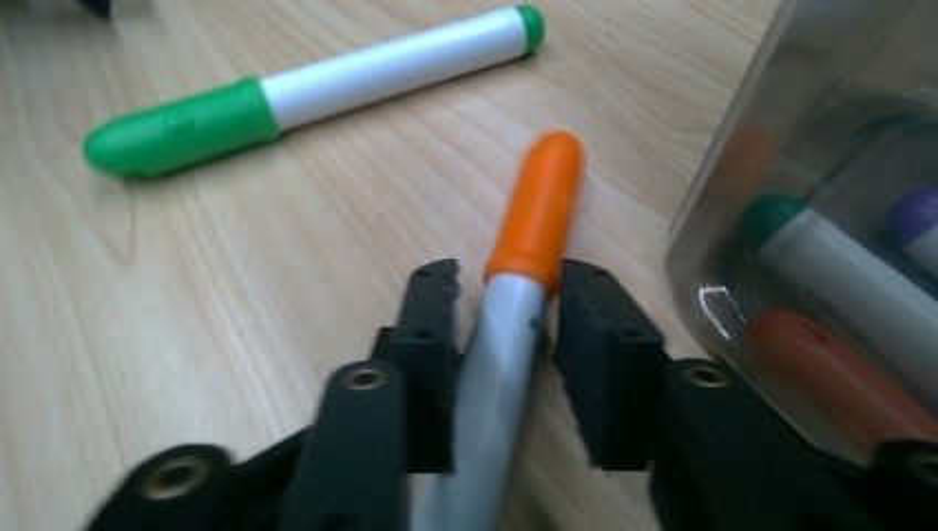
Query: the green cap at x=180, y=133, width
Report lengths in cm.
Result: 1.6 centimeters
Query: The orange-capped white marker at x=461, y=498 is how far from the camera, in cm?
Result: 7.0 centimeters
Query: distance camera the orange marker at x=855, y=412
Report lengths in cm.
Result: 8.9 centimeters
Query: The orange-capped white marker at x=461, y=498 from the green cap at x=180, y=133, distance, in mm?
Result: 114 millimeters
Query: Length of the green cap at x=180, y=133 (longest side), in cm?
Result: 4.5 centimeters
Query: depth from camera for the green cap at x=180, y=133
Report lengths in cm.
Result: 12.4 centimeters
